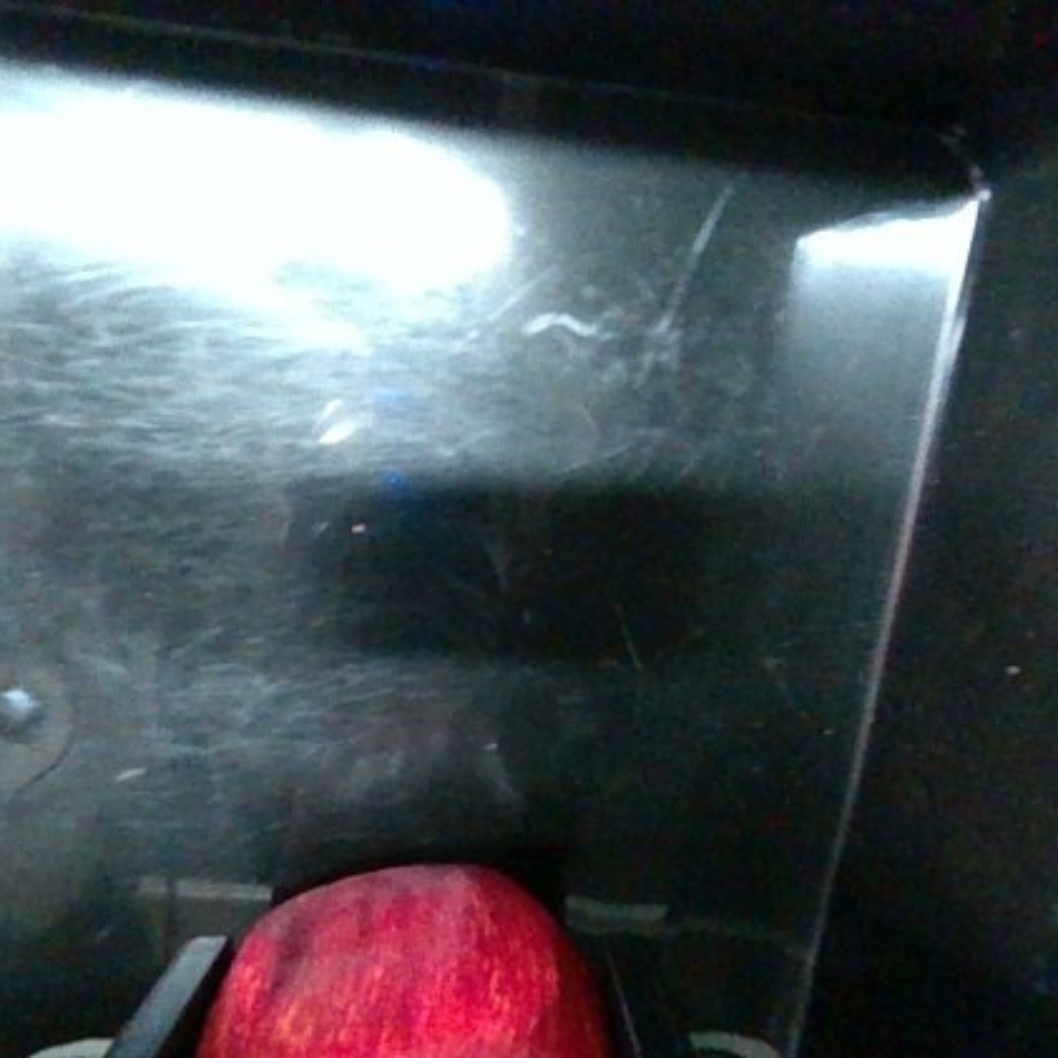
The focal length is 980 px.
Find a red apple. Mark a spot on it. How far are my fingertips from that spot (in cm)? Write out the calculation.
Where the fingertips would meet: pixel (419, 982), depth ≈ 16.4 cm
Red apple: pixel (408, 1049), depth ≈ 10.9 cm
Forward = object depth − fingertip depth = 10.9 − 16.4 = -5.5 cm
Right of the fingertips ≈ 0.2 cm
Down from the fingertips ≈ -1.3 cm
Total distance = √(forward² + right² + down²) = √((-5.5)² + 0.2² + (-1.3)²) = 5.7 cm
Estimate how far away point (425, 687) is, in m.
0.172
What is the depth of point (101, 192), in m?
0.149
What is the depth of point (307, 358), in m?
0.157
